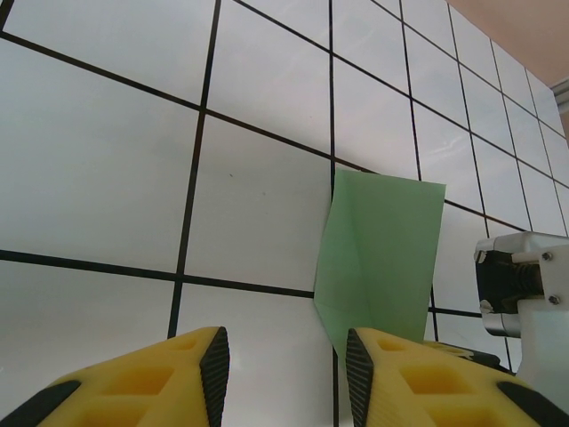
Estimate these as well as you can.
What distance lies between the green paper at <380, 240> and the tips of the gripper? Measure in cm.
15.7 cm.
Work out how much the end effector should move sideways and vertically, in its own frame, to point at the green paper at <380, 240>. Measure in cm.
6.3 cm right, 4.8 cm down.
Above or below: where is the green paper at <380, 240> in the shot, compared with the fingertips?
Above.
